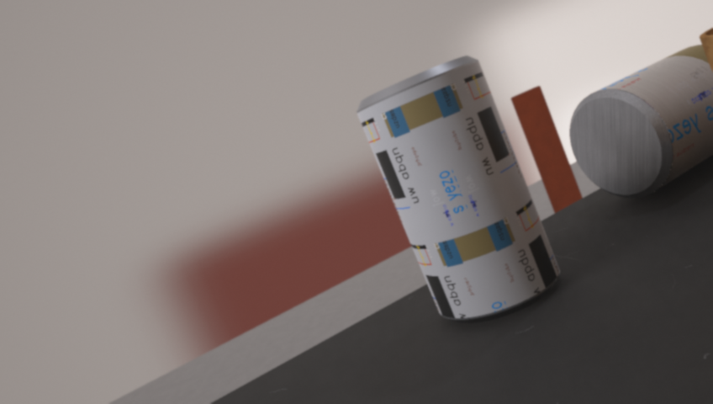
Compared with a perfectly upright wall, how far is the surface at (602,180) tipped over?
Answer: 0°
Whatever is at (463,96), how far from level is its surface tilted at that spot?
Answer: 90°
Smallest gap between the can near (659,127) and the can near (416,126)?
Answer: 10 cm
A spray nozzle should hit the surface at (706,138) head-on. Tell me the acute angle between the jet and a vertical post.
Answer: 65°
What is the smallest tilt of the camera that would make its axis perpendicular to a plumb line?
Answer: 6°
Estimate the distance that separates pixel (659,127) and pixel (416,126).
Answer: 17 cm
